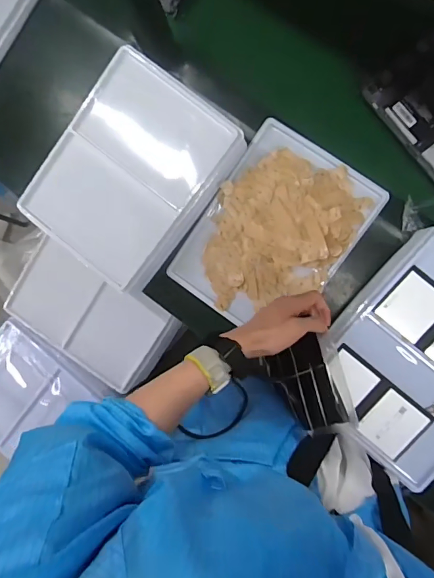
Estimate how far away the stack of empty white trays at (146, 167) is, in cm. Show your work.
Opposite edges: (188, 89), (70, 252)
True size ≈ 34.9 cm
Size in pixels = √((188 − 70)² + (252 − 89)²) = 201 px
Focal length ≈ 410 px
Distance = focal length × true size ÷ size in pixels = 410 × 34.9 ÷ 201 = 71.2 cm
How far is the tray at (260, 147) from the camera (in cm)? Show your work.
Opposite edges: (332, 154), (224, 317)
True size ≈ 33.4 cm
Size in pixels = √((332 − 224)² + (317 − 154)²) = 196 px
Distance = focal length × true size ÷ size in pixels = 410 × 33.4 ÷ 196 = 69.9 cm
